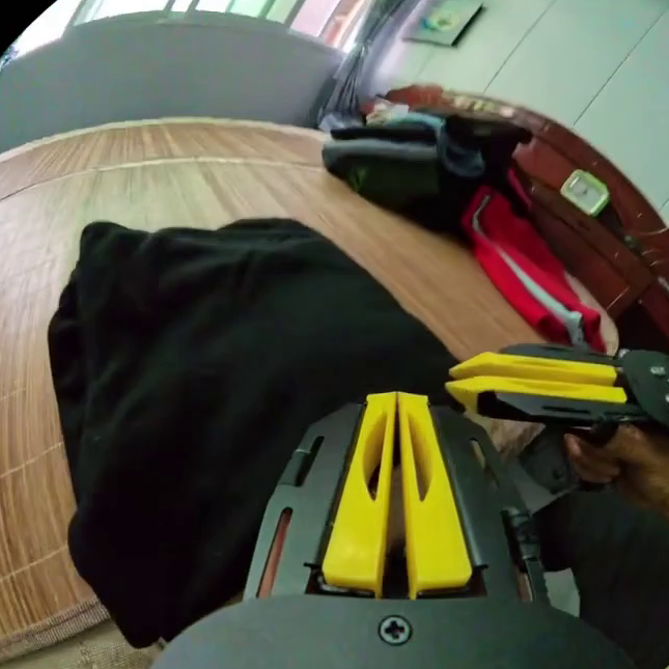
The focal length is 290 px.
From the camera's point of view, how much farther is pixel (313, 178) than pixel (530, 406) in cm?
67.3 centimeters.
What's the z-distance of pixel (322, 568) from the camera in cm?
5.5 centimeters.
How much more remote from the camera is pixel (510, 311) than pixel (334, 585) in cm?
54.5 centimeters.
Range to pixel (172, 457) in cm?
15.7 centimeters.
